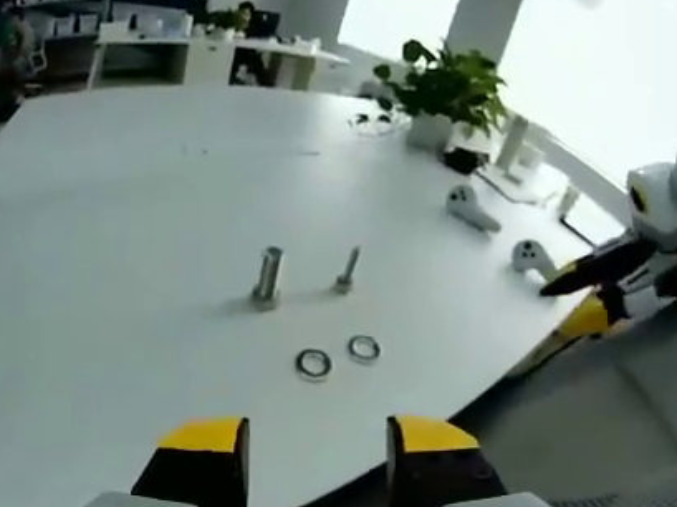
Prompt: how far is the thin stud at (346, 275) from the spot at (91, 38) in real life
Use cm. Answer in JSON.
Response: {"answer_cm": 513}

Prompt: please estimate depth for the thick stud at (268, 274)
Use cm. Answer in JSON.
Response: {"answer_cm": 34}

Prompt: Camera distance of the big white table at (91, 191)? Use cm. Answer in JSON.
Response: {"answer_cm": 43}

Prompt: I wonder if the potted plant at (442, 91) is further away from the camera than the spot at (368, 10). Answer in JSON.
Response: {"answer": false}

